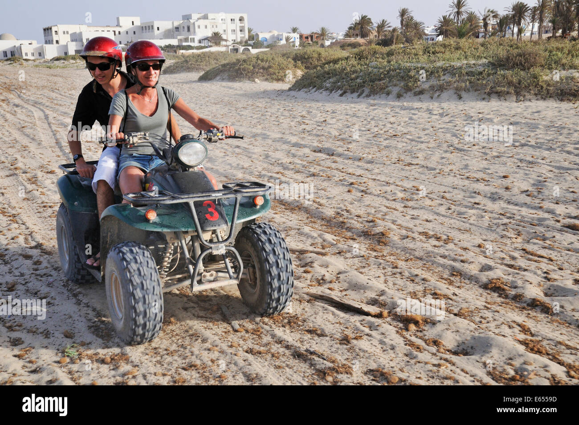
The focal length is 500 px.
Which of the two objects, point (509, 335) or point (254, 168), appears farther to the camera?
point (254, 168)

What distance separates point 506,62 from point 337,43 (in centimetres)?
4764

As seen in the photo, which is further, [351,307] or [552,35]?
[552,35]

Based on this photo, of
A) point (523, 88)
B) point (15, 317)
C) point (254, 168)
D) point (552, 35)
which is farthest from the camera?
point (552, 35)

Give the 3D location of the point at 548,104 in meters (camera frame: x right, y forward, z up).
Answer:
(5.86, 11.21, 2.44)

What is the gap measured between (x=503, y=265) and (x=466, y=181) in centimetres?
279

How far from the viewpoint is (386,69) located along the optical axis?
16.0 m

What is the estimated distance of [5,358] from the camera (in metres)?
3.24

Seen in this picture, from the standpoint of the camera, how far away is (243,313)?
383 centimetres

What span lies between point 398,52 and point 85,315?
705 inches

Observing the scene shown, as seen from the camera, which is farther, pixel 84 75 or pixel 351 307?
pixel 84 75

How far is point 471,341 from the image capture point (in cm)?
339

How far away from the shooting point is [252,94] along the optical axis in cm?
1947

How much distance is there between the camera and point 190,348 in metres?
3.35

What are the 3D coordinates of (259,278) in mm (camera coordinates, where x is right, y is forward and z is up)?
(-215, 3549, -469)

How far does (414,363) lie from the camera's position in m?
3.14

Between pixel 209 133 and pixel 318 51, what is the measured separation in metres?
28.9

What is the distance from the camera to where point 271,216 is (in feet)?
20.7

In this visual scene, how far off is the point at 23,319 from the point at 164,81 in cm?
2683

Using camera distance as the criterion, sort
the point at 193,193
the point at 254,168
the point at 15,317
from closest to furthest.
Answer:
the point at 193,193
the point at 15,317
the point at 254,168

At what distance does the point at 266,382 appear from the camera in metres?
2.96

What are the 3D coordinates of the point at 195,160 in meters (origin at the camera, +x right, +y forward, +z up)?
(-0.65, 3.40, 0.36)

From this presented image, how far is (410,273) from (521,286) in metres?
0.93
